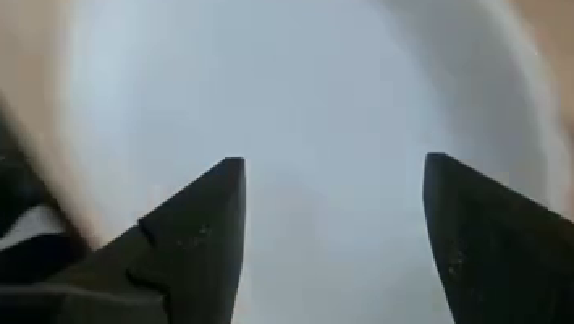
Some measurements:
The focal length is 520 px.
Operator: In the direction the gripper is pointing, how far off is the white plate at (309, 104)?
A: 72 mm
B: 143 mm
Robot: A: 72 mm
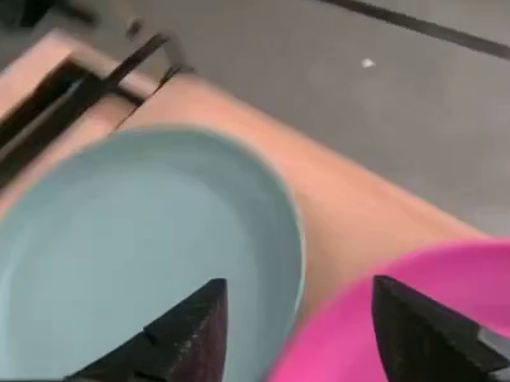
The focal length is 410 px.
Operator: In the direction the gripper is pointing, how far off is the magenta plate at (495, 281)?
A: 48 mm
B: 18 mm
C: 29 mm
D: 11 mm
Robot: A: 48 mm
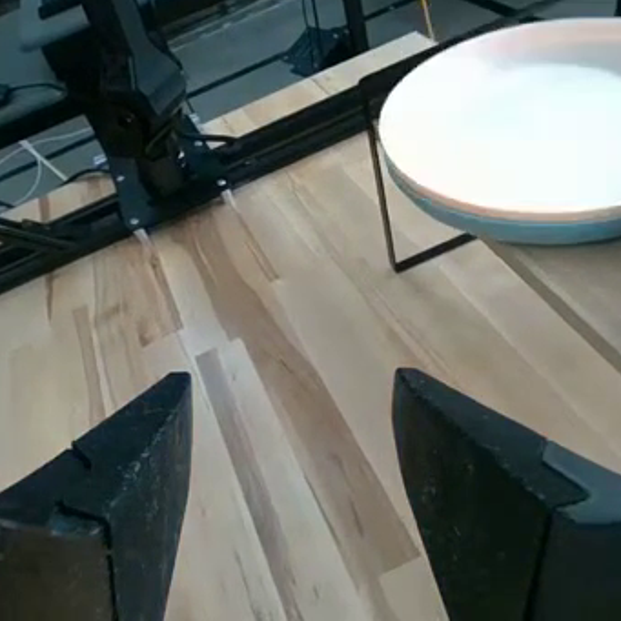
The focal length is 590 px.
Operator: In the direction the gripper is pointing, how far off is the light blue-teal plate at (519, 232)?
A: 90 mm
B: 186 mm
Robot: B: 186 mm
